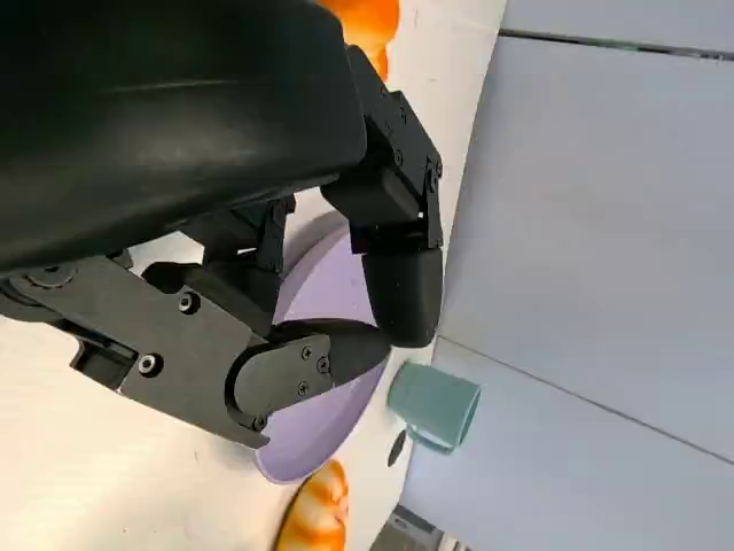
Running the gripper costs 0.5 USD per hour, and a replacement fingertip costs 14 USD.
Distance of point (x=360, y=449) from the lens? In cm, please.
53.3 cm
Could you figure out which of the plate located at (x=314, y=427) and the mug located at (x=436, y=405) is farther away?
the mug
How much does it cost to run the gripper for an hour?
0.5 USD
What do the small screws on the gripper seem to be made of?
Metal
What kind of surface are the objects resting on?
A white, flat tabletop
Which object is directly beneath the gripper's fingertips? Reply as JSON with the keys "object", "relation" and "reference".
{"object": "lilac plate", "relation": "under", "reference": "gripper fingertips"}
What is the distance between the camera and point (x=405, y=24)? In cm, please.
31.6 cm
